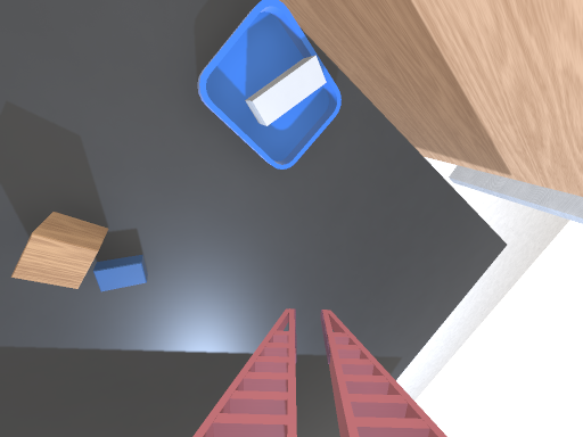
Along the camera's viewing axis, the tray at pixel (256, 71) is 24.4 cm out.
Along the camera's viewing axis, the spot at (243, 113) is 25.5 cm out.
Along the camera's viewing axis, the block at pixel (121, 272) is 26.0 cm out.
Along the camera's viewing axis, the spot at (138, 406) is 37.7 cm out.
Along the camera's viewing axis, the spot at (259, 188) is 30.3 cm out.
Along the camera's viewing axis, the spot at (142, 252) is 27.8 cm out.
